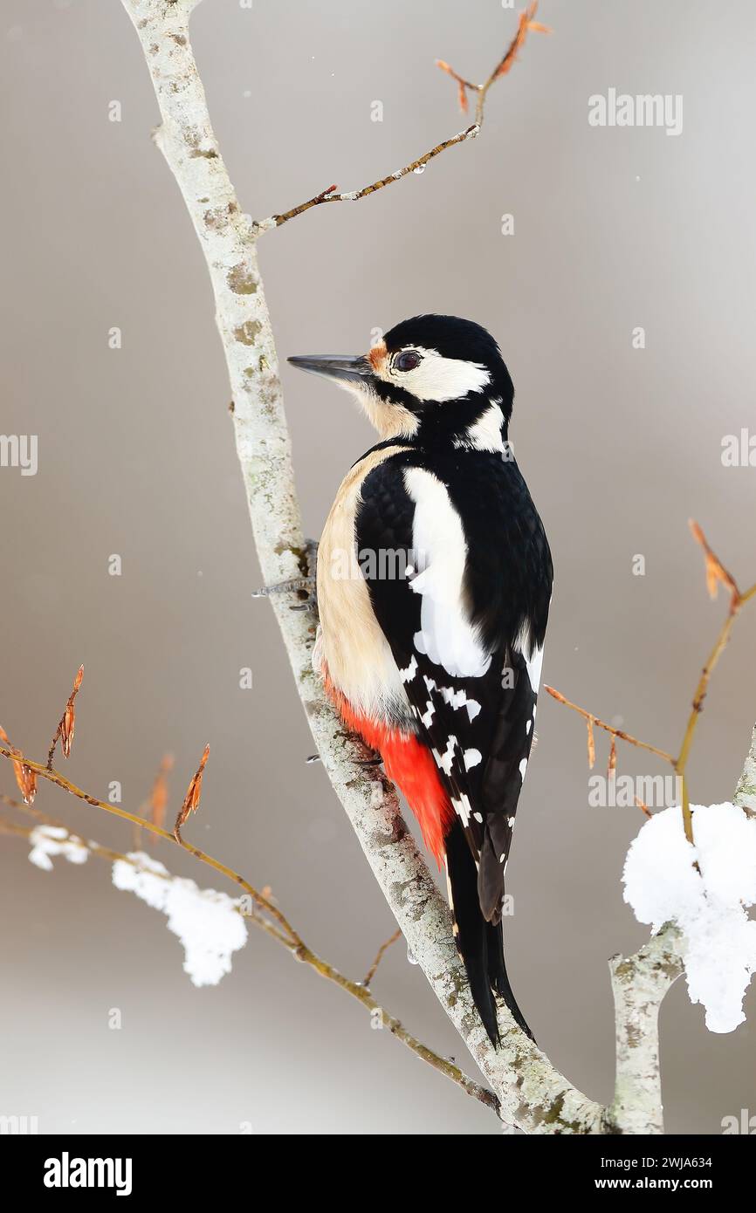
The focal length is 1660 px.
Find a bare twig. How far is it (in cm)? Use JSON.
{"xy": [369, 188], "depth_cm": 47.1}
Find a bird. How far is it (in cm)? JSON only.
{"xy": [441, 610], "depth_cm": 53.3}
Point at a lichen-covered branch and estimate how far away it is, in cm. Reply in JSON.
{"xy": [641, 1032], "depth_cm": 41.3}
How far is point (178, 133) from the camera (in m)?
0.501
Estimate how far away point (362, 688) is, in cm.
53.8
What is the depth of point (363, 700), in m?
0.534
